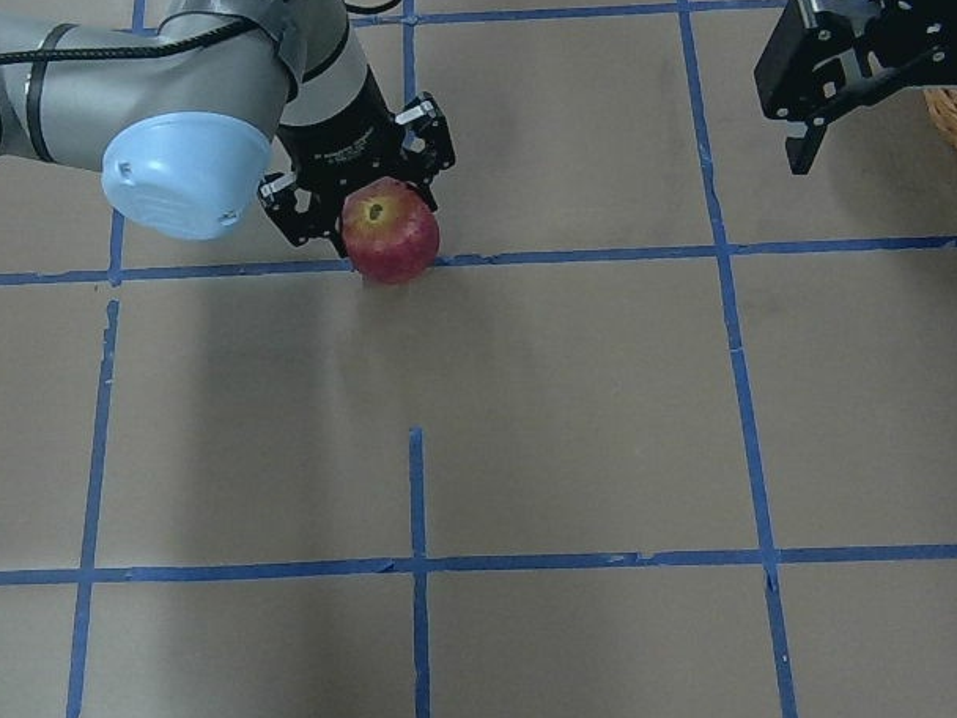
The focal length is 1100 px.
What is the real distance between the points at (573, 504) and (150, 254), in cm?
39.2
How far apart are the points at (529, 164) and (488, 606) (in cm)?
35.8
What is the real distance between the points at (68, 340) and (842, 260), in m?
0.615
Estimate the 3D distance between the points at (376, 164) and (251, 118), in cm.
21.5
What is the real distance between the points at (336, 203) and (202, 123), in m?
0.248
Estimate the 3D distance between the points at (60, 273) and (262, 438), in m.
0.224
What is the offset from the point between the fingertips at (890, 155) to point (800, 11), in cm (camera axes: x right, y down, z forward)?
-7.2, -5.3, -7.4
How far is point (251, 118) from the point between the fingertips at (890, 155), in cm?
31.9
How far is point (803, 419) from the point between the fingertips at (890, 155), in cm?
32.0
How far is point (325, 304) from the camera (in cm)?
87.3
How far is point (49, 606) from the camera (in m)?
0.791
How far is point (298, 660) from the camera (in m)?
0.765
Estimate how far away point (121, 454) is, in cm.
83.3
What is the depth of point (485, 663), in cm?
75.3
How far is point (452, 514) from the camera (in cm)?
80.0
